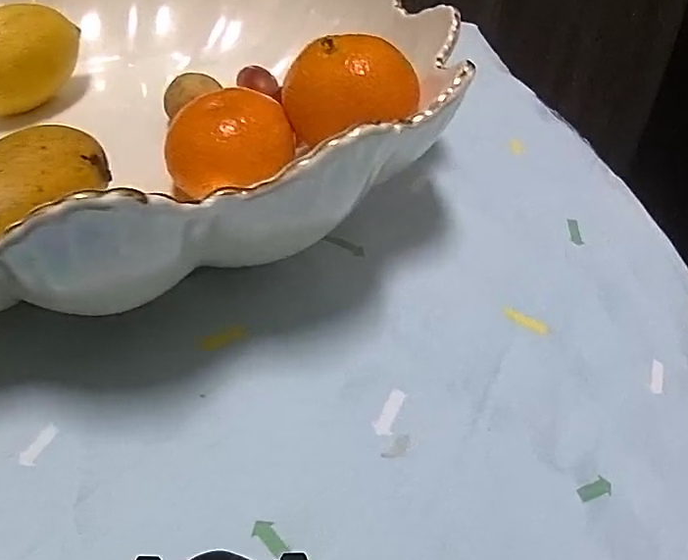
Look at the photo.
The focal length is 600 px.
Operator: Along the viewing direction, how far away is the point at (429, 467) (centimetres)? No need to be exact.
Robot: 15 cm
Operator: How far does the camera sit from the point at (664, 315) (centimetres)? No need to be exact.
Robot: 20 cm
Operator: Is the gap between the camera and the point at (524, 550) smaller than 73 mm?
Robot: Nope
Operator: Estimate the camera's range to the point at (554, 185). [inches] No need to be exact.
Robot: 10 in
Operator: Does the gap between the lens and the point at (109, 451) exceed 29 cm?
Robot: Nope
